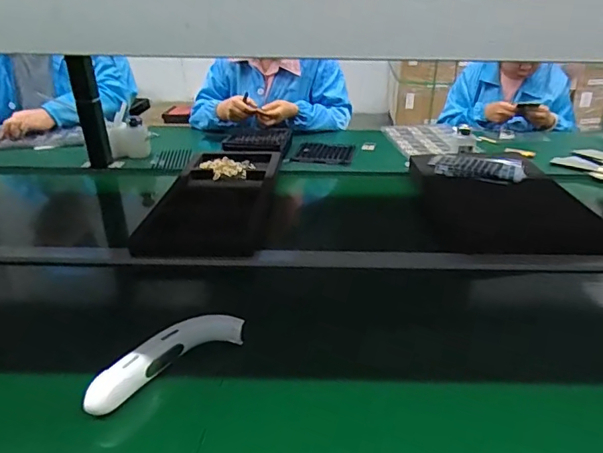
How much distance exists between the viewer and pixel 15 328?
1442mm

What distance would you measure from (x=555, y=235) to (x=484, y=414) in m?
0.741

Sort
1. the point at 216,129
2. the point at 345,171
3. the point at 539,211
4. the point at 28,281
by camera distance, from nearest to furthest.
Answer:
the point at 539,211
the point at 345,171
the point at 28,281
the point at 216,129

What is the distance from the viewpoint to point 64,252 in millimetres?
1197

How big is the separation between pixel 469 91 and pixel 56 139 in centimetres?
138.7

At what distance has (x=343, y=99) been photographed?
5.276ft

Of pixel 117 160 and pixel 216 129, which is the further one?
pixel 216 129

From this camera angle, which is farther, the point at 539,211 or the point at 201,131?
the point at 201,131

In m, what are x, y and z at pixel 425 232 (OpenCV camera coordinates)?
(0.320, 0.014, 1.239)

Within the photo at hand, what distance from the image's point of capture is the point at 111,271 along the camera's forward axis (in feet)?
4.665

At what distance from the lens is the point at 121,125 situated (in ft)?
4.494

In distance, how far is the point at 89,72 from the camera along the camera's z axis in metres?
1.178

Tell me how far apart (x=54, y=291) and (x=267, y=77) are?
89.7cm

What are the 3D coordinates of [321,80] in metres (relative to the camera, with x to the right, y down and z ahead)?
(0.065, -0.467, 1.567)

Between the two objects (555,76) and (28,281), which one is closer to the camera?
(28,281)

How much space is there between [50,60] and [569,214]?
5.150ft

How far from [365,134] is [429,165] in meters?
0.429

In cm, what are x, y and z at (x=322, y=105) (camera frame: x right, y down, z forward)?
(6.8, -38.9, 156.9)

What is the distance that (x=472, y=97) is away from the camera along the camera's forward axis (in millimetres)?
1740

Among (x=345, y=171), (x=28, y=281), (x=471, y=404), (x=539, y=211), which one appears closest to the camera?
(x=471, y=404)

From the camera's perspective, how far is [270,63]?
5.174 ft

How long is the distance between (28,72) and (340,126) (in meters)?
0.988

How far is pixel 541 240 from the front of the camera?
1.122m
